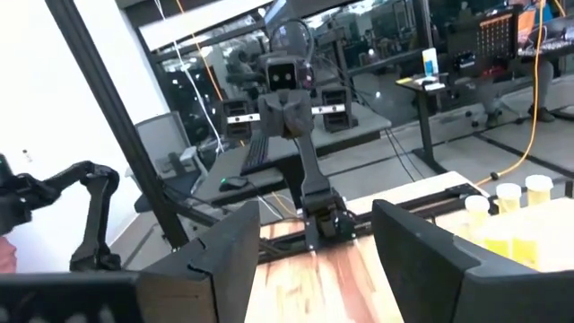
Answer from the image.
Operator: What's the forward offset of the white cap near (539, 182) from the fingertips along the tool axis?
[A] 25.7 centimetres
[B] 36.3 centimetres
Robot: [A] 25.7 centimetres
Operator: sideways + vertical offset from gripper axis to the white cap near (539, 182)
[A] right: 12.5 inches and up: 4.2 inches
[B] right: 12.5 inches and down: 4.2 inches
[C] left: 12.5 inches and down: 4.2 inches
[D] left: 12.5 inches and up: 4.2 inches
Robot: [B] right: 12.5 inches and down: 4.2 inches
